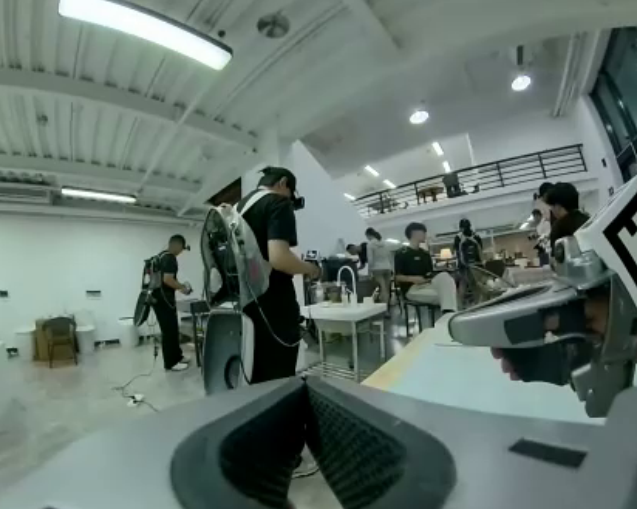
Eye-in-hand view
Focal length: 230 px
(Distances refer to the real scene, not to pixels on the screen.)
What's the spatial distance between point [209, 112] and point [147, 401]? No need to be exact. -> ~3.0 meters
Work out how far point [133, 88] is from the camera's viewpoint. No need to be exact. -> ~1.5 meters
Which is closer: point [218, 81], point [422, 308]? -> point [218, 81]
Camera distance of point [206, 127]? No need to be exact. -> ~2.2 meters
